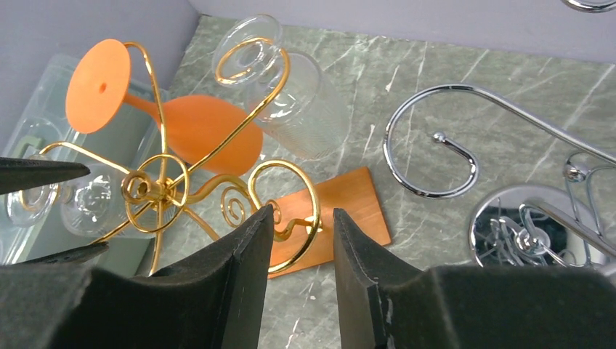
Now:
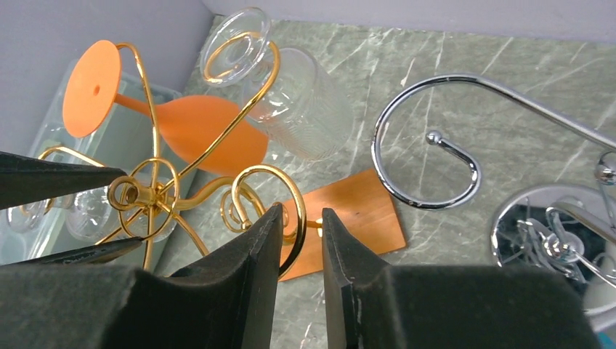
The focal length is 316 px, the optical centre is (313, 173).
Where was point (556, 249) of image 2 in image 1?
[527, 243]
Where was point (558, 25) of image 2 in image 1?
[528, 40]
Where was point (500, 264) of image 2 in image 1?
[477, 258]
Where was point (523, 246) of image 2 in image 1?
[495, 244]
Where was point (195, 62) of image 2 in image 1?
[180, 61]
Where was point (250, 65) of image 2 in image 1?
[263, 68]
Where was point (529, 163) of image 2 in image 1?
[503, 165]
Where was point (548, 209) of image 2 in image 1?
[520, 206]
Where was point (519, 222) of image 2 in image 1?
[492, 220]
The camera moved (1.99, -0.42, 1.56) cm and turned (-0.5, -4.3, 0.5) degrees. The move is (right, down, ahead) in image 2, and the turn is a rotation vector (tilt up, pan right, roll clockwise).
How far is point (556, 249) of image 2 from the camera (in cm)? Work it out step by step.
Same point in image 1: (527, 243)
Lens distortion: small
Corrected for the turn = (527, 243) rotated by (0.5, 4.3, -0.5) degrees = (564, 242)
Disparity in x = 564 - 556 = 8 px, too small to triangulate
Depth by eye ≈ 34.3 cm
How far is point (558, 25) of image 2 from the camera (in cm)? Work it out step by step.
Same point in image 1: (528, 40)
Lens distortion: small
Corrected for the turn = (528, 40) rotated by (0.5, 4.3, -0.5) degrees = (564, 27)
Disparity in x = 564 - 558 = 6 px, too small to triangulate
Depth by eye ≈ 39.1 cm
